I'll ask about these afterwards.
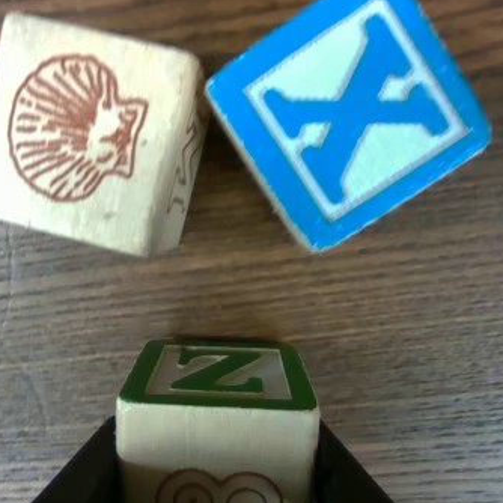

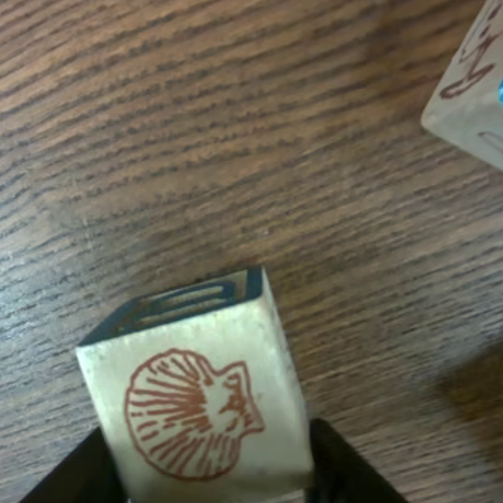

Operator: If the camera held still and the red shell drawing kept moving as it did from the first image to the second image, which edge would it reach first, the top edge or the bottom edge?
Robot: the bottom edge
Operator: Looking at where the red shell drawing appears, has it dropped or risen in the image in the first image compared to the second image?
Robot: risen
